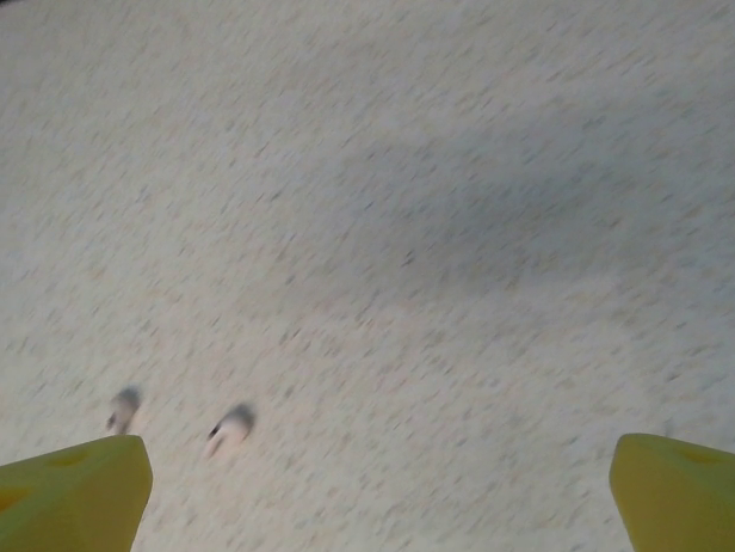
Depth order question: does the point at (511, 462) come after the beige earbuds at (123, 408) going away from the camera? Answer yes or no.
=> No
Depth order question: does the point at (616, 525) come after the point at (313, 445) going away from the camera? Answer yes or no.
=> No
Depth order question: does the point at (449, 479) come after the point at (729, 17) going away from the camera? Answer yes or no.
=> No
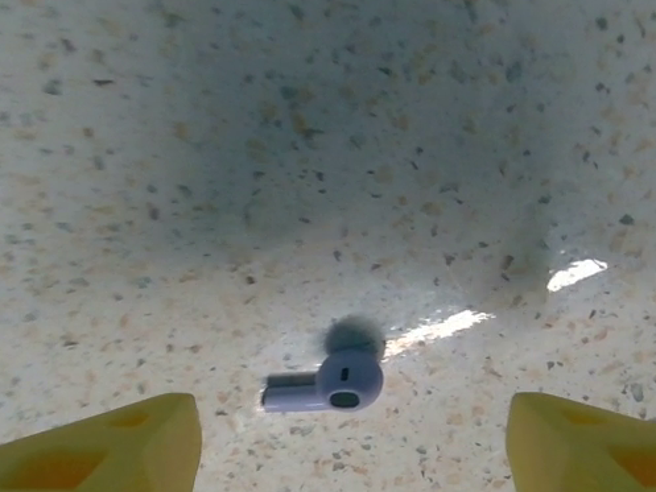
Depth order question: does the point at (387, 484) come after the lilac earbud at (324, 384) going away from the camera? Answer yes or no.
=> Yes
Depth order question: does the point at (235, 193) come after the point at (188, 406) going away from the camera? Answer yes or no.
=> Yes
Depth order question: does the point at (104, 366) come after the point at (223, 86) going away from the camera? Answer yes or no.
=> Yes
